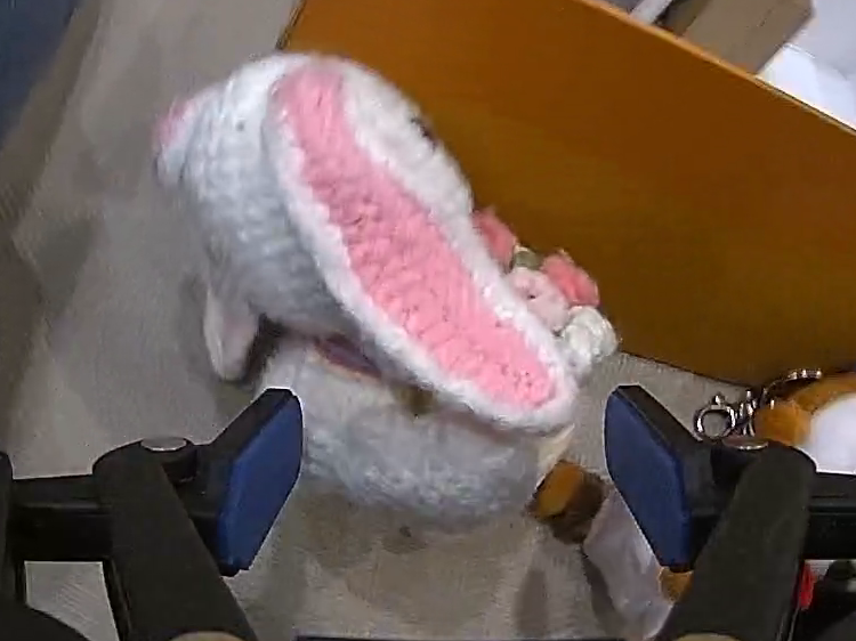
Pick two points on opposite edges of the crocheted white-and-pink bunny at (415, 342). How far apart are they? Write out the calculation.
True span ≈ 10.6 cm
Edges: (176, 107), (545, 471)
Span in pixels = √((545 − 176)² + (471 − 107)²) = 518 px
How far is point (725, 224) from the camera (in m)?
0.211
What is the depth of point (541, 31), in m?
0.170
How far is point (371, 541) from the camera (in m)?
0.215
